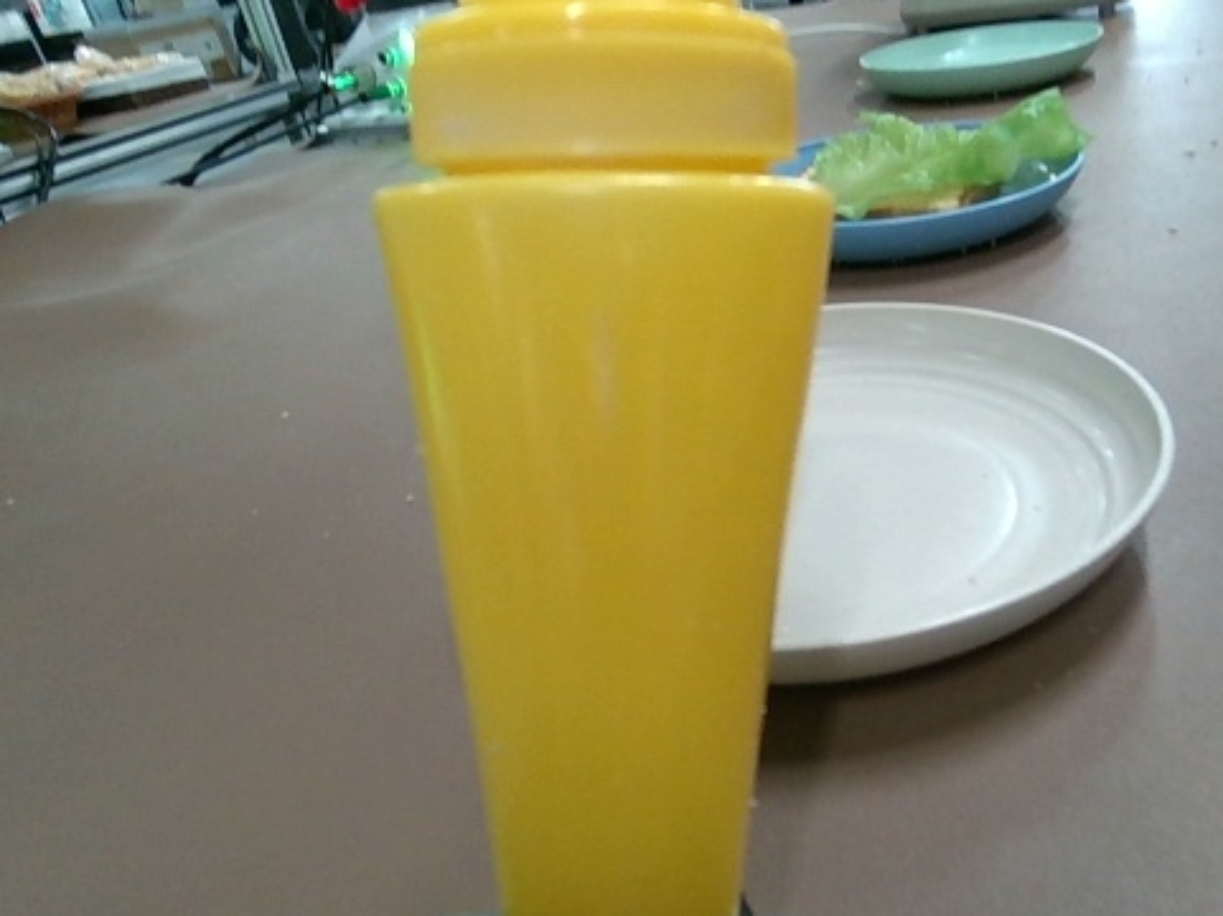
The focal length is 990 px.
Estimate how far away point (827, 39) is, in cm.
116.4
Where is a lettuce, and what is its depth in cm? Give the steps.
Position in the image: (901, 159)
Opposite edges: (813, 177), (1071, 119)
Size in pixels = √((1071 − 813)² + (177 − 119)²) = 264 px
Physical size ≈ 13.2 cm
Depth = focal length × physical size / size in pixels = 990 × 13.2 / 264 = 49.5 cm
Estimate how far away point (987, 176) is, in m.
0.493
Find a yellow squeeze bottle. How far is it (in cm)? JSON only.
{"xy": [606, 278], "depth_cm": 6.5}
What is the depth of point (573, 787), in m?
0.082
